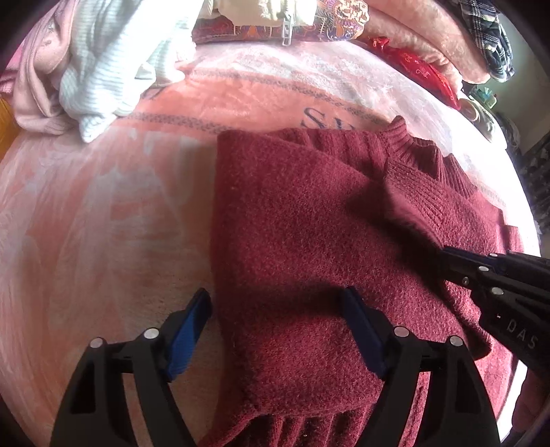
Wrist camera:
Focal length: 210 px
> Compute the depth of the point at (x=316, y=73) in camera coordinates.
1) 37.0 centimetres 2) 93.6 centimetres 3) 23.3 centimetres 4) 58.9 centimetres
3)
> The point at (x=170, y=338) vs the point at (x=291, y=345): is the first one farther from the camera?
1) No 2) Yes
1)
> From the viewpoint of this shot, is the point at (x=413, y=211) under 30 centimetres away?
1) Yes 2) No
1)
